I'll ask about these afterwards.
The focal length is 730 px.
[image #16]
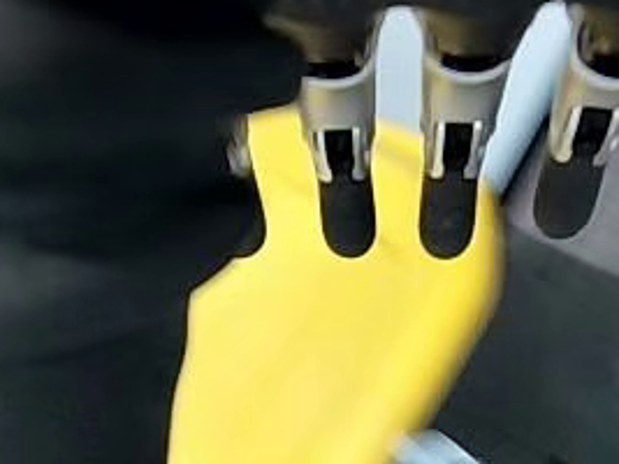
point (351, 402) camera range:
354 mm
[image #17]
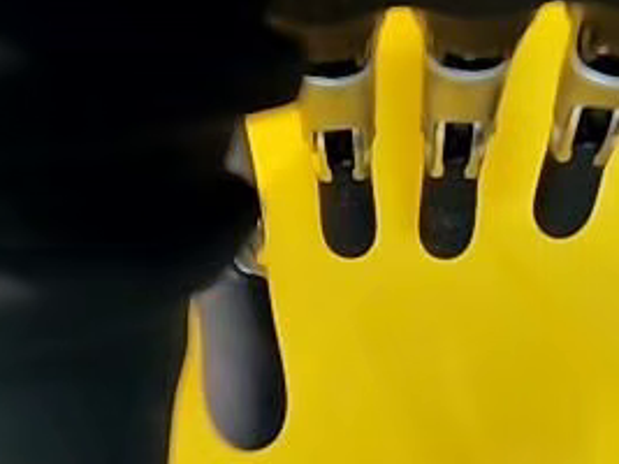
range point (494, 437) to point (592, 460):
41 mm
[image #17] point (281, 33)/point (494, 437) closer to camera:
Point (281, 33)
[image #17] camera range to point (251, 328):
146 mm
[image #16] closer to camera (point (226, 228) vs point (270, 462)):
Point (226, 228)
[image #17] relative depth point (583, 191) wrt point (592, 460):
-92 mm
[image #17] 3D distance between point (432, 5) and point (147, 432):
51 mm
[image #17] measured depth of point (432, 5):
80 mm
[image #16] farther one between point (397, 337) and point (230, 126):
Point (397, 337)
